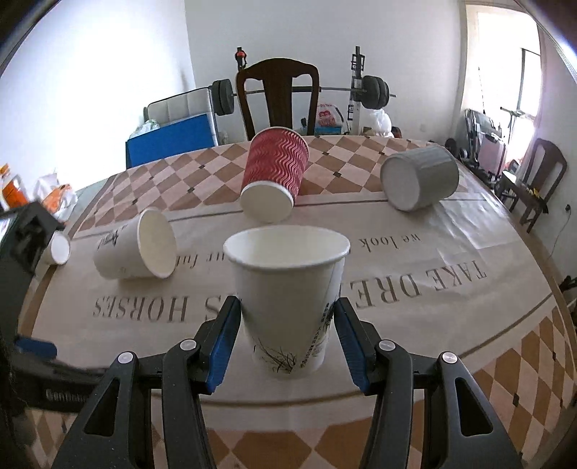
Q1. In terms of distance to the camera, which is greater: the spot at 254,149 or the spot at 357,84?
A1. Out of the spot at 254,149 and the spot at 357,84, the one further from the camera is the spot at 357,84.

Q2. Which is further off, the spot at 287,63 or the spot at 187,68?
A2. Of the pair the spot at 287,63 and the spot at 187,68, the one farther out is the spot at 187,68.

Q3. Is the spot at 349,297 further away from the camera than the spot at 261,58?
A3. no

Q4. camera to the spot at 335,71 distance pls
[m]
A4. In this image, the depth of the spot at 335,71 is roughly 1.66 m.

